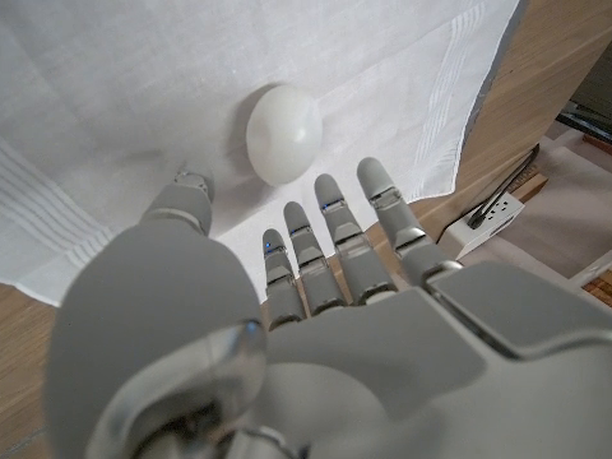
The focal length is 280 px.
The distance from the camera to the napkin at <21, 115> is 10.7 cm.
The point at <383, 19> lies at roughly 18.4 cm from the camera.
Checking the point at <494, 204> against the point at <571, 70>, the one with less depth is the point at <571, 70>.
